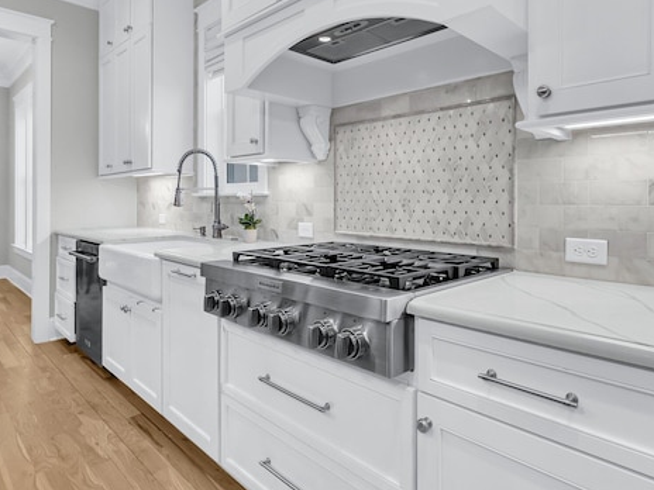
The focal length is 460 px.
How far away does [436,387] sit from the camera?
1.14 metres

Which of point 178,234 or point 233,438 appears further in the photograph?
point 178,234

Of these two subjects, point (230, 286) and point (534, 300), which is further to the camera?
point (230, 286)

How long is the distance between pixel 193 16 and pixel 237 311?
2865 mm

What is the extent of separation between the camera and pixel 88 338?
10.9 feet

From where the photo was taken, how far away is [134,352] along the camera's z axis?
8.74ft

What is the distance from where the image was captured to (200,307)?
202cm

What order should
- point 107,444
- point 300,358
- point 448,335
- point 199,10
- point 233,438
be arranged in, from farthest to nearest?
point 199,10 > point 107,444 > point 233,438 > point 300,358 > point 448,335

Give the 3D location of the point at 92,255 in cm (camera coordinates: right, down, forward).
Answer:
(-157, 7, 318)

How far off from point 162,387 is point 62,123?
2817 mm

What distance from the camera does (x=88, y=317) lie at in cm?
332

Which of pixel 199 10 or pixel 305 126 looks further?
pixel 199 10

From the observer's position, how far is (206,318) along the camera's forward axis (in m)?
1.97

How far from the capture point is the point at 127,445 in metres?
2.34

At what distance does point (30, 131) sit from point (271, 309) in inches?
242

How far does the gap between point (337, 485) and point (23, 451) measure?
1738 mm

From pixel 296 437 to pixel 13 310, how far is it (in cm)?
484

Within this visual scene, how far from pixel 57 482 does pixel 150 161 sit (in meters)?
2.18

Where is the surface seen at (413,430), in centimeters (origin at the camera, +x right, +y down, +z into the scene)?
(23, 48, 120)

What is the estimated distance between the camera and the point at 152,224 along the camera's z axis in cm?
423

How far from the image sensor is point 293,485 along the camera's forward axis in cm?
157

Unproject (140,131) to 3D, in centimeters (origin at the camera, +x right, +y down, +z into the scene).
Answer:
(-143, -88, 359)

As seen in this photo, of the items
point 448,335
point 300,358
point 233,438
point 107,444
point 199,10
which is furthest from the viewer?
point 199,10
